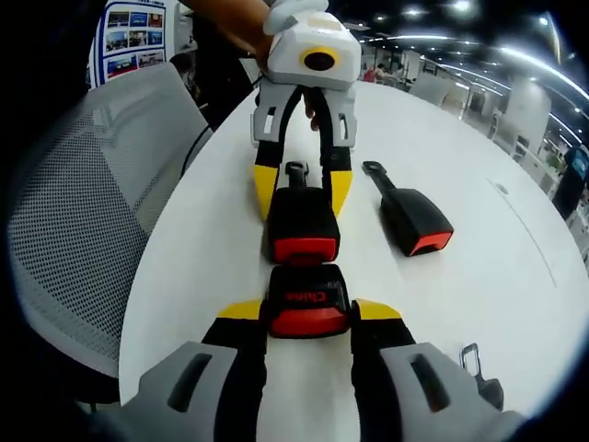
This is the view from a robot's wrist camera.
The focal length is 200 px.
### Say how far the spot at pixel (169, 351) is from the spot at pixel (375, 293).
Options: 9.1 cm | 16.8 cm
16.8 cm

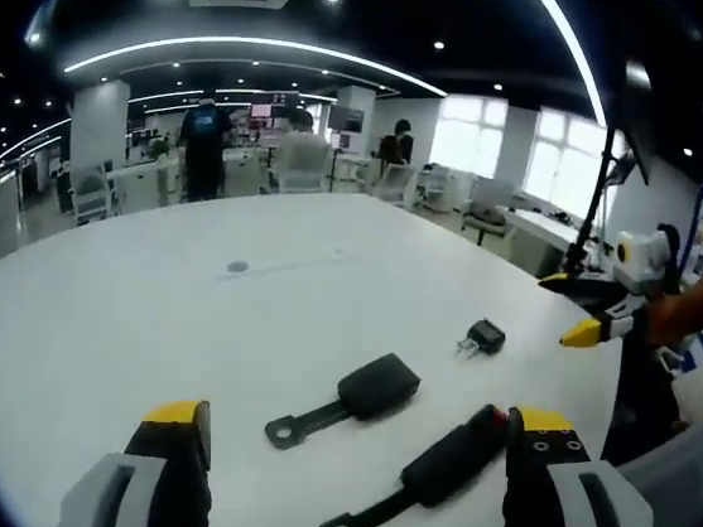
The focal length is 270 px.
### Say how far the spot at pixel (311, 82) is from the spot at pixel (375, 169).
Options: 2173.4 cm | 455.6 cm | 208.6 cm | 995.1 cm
455.6 cm

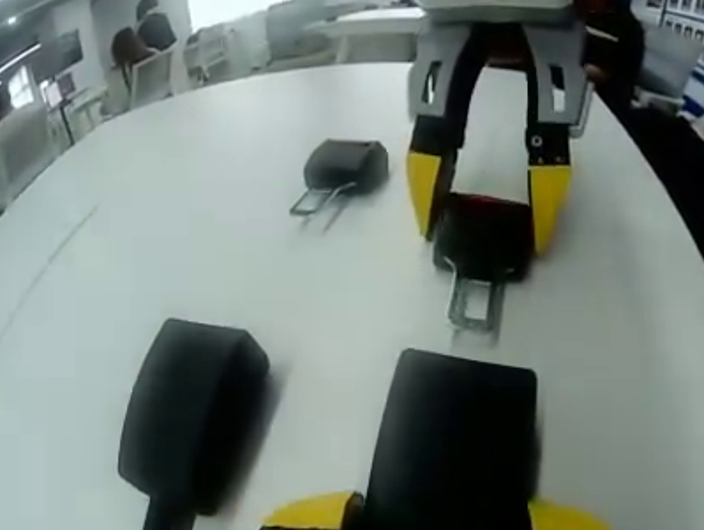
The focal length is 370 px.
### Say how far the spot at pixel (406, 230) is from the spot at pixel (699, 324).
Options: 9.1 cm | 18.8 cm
18.8 cm

